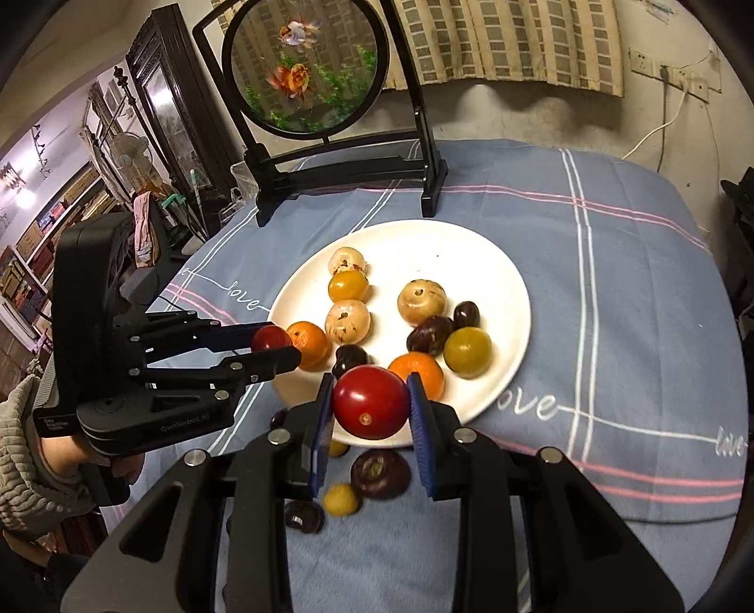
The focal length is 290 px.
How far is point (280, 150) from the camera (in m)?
1.301
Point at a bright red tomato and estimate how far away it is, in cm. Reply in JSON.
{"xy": [370, 401], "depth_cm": 10.0}
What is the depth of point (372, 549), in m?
0.159
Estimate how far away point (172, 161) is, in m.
1.378
